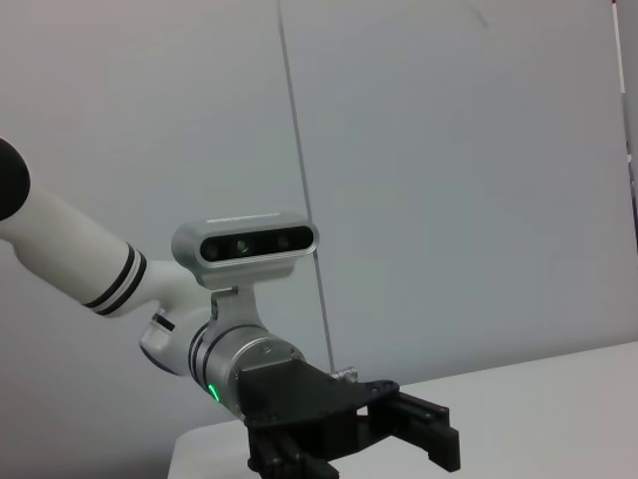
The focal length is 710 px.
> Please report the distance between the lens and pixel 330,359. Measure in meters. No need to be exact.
0.87 meters
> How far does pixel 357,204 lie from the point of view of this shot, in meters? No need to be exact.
0.85 meters
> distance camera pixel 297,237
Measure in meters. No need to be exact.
0.46 meters
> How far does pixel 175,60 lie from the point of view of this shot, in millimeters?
803 millimeters
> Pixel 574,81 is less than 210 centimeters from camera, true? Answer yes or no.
yes
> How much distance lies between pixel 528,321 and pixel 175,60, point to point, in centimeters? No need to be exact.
53 centimeters
